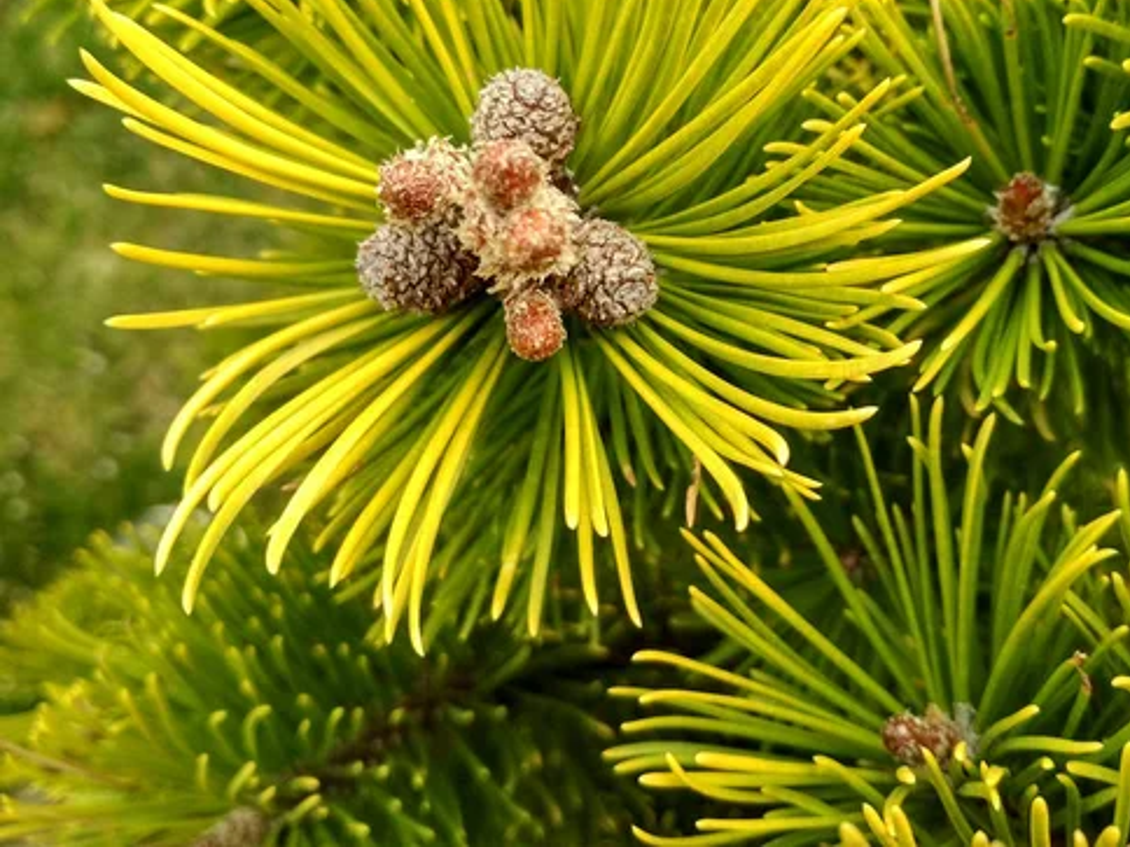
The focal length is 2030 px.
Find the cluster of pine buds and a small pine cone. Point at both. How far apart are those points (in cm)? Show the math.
Cluster of pine buds: at (505, 225), depth: about 18.5 cm
Small pine cone: at (416, 269), depth: about 19.3 cm
Gap across the image: about 1.0 cm
Depth gap = 19.3 - 18.5 = 0.8 cm
Total distance = sqrt(gap across the image^2 + depth gap^2) = sqrt(1.0^2 + 0.8^2) = 1.3 cm
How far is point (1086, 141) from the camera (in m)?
0.222
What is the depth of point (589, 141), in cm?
20.3
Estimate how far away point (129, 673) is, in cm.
24.8
